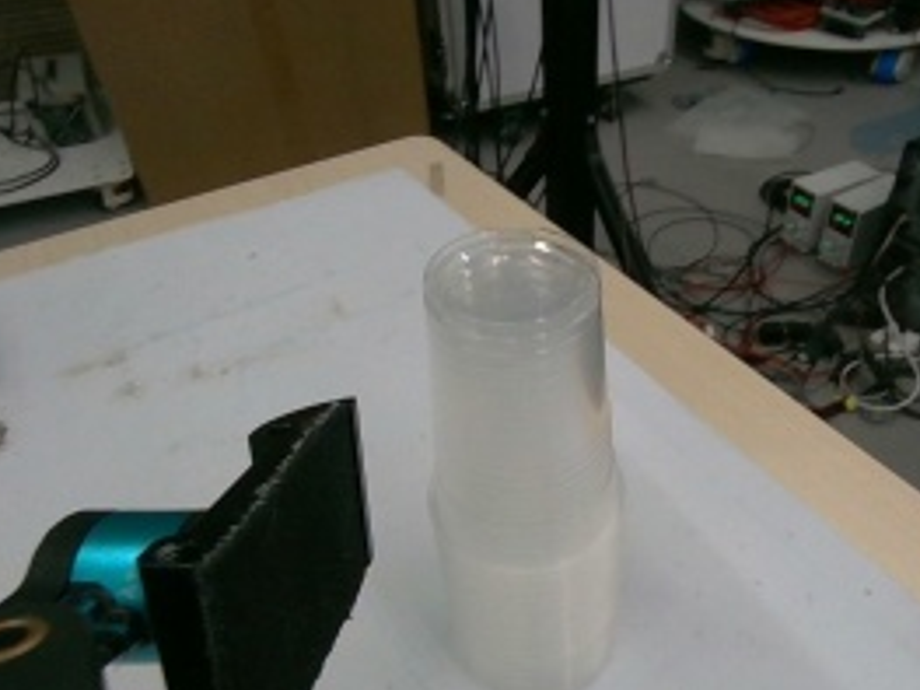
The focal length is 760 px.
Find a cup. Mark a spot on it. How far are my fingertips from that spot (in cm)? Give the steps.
Where the fingertips would meet: pixel (632, 464), depth ≈ 11.2 cm
Cup: pixel (526, 481), depth ≈ 22.6 cm
Ahead = object depth − fingertip depth = 22.6 − 11.2 = 11.4 cm
Right of the fingertips ≈ -2.2 cm
Down from the fingertips ≈ 1.4 cm
Distance = √(ahead² + right² + down²) = √(11.4² + (-2.2)² + 1.4²) = 11.7 cm
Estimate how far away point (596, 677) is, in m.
0.315
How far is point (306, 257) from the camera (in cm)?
56.0
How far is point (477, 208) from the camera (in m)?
0.651
